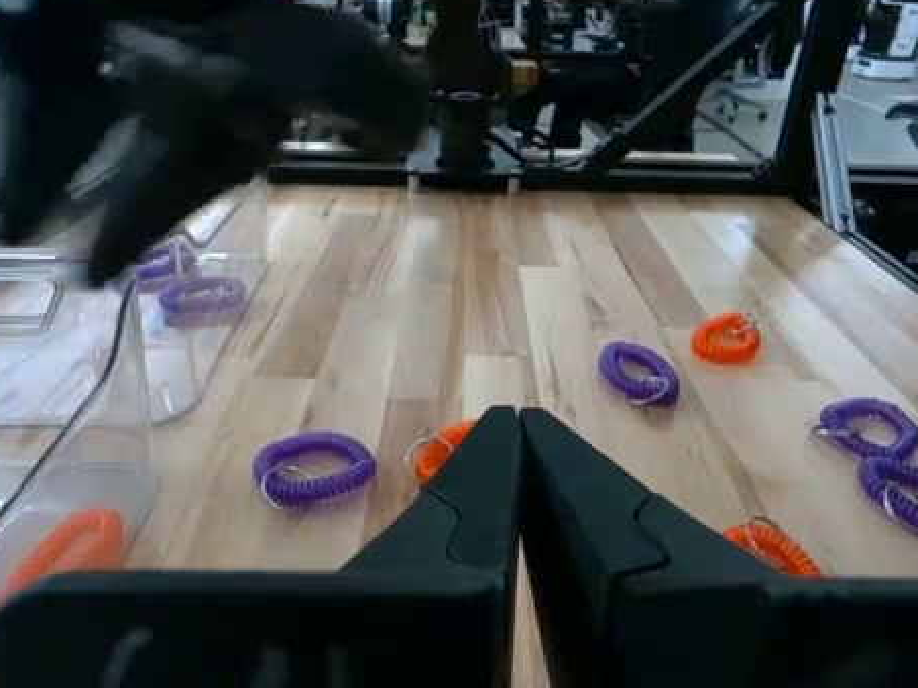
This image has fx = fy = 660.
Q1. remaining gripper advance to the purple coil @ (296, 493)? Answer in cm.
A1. 15.5 centimeters

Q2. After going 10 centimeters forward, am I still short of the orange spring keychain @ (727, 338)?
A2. yep

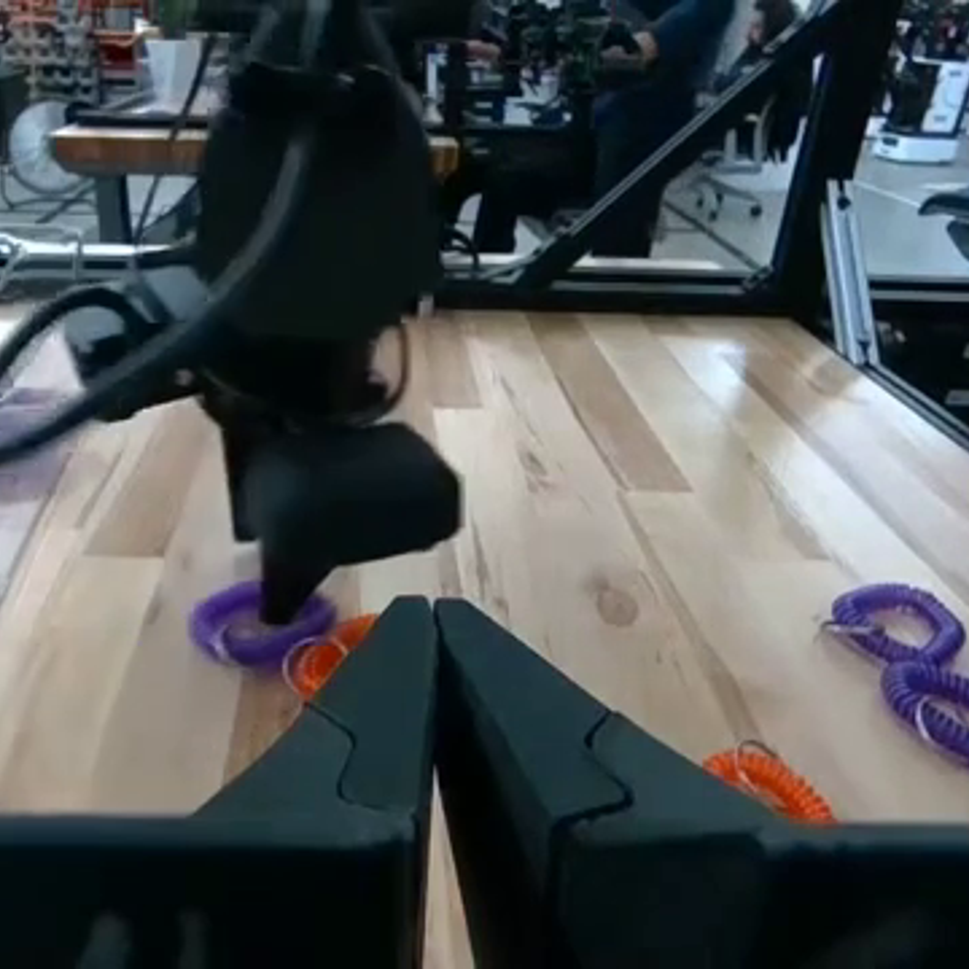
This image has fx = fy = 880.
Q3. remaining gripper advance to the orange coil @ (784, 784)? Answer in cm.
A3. 12.6 centimeters

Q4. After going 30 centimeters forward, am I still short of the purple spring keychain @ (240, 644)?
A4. nope

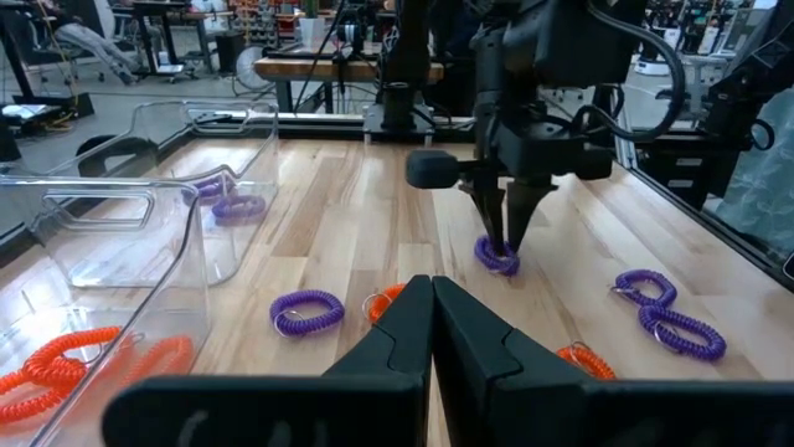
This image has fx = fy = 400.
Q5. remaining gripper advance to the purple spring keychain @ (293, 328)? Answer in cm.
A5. 15.4 centimeters

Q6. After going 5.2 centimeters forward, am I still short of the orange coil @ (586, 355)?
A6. yep

